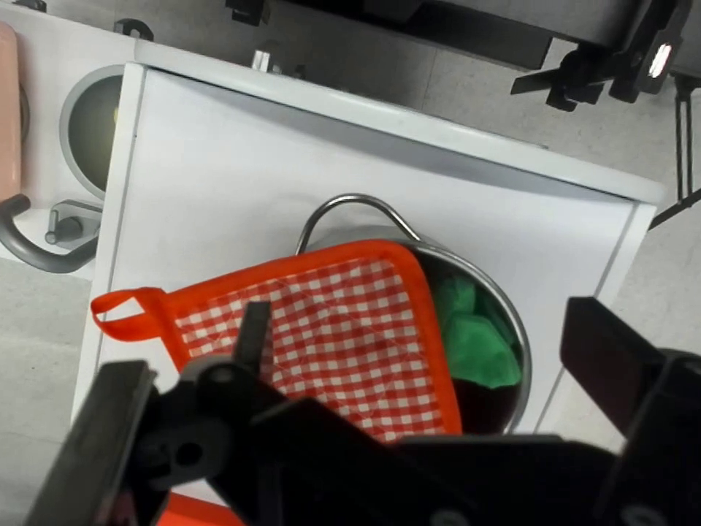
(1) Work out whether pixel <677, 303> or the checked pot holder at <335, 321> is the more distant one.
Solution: Pixel <677, 303>.
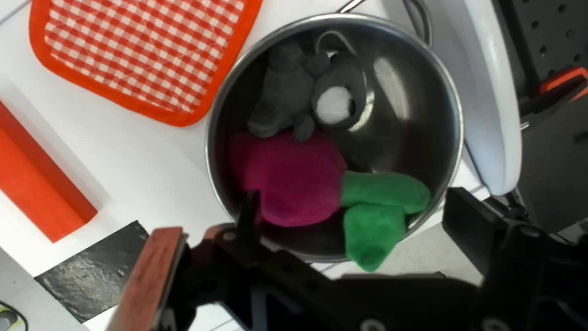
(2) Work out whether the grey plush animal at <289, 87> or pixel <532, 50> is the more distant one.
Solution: Pixel <532, 50>.
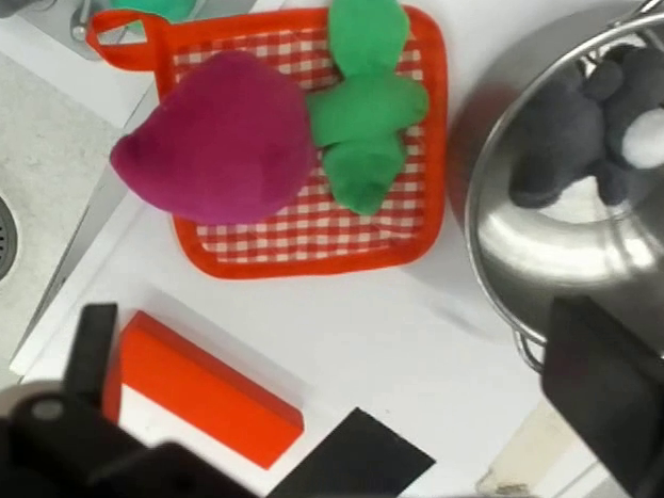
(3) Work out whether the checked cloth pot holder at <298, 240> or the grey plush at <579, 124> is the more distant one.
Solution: The checked cloth pot holder.
